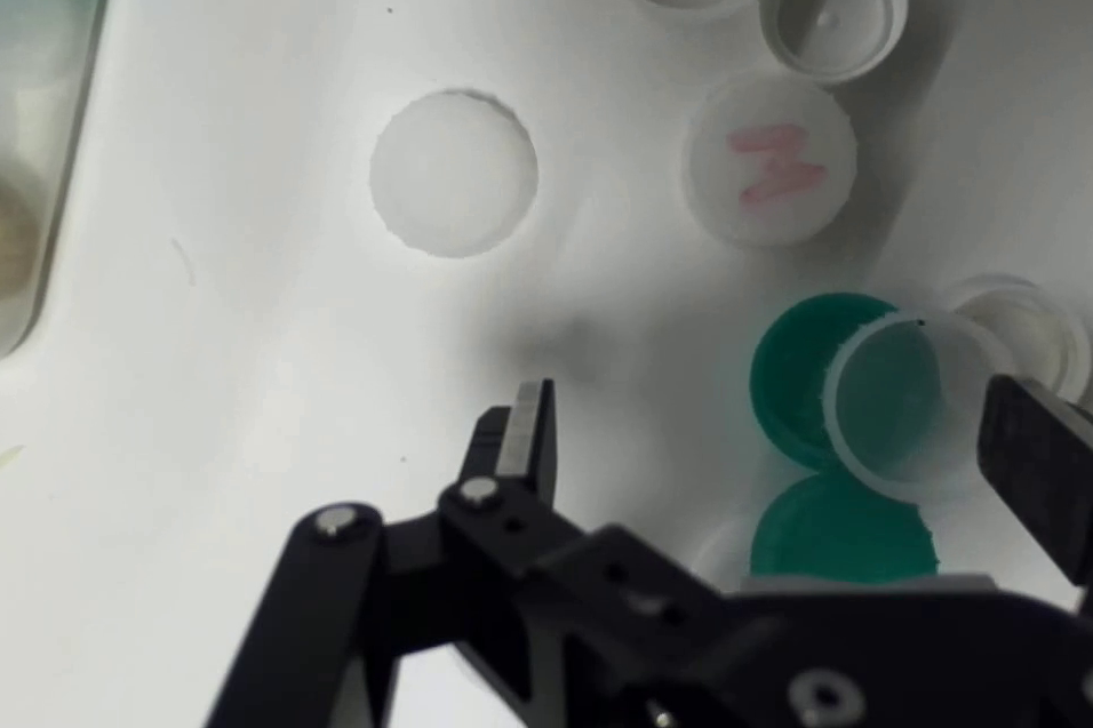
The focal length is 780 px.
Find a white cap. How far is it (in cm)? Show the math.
Pixel: (768, 143)
Edge pixels: (684, 160), (855, 160)
Size in pixels = 855 - 684 = 171 px
Real size ≈ 3.9 cm
Depth = focal length · real size / size in pixels = 780 · 3.9 / 171 = 17.8 cm
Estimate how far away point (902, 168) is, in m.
0.18
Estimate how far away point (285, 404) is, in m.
0.20
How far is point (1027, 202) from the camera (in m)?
0.18
